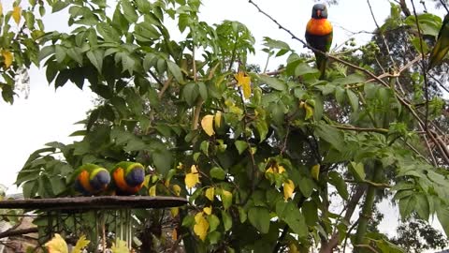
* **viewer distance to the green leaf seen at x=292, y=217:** 3.15 meters
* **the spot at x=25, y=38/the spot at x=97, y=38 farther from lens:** the spot at x=25, y=38
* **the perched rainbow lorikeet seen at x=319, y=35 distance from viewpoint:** 3.36 meters
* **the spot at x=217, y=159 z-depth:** 3.25 meters
